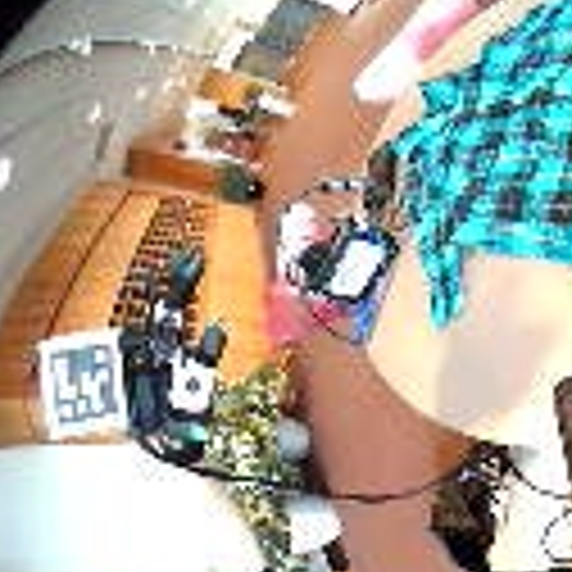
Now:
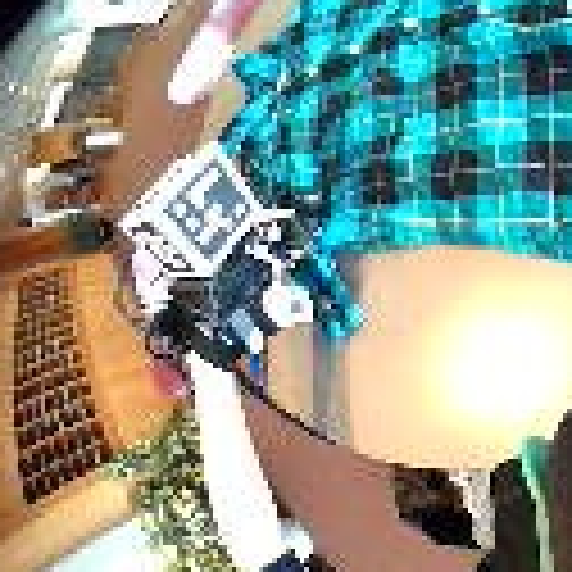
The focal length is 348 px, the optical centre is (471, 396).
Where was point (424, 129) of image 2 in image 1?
[553, 171]
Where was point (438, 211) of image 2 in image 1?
[548, 232]
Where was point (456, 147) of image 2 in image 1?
out of view
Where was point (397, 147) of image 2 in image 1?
[530, 182]
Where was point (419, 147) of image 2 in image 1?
[547, 184]
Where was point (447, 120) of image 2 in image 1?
[571, 167]
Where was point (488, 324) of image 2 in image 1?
[562, 324]
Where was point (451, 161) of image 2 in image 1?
[567, 198]
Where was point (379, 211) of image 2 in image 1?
[503, 224]
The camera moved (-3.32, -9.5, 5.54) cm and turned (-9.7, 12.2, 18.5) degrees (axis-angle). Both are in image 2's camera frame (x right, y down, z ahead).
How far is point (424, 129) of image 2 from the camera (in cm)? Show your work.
Same point in image 1: (553, 171)
Lens distortion: too large to triangulate
Depth ≈ 27.7 cm
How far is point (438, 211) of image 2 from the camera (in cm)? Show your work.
Same point in image 1: (548, 232)
Lens distortion: too large to triangulate
Depth ≈ 29.5 cm
